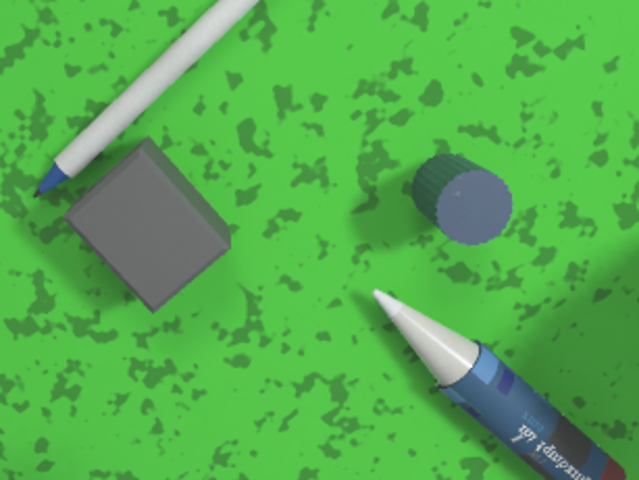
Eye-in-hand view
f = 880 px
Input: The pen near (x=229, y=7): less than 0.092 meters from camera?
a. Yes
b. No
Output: b
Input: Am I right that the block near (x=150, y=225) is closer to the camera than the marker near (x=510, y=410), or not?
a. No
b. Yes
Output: b
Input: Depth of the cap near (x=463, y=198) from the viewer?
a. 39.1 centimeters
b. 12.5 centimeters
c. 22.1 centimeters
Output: c
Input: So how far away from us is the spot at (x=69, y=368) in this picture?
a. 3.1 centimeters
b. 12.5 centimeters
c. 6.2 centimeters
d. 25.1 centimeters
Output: d
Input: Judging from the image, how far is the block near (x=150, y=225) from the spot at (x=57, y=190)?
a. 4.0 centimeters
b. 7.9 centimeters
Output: a
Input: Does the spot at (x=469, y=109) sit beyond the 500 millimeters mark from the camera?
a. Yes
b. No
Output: b
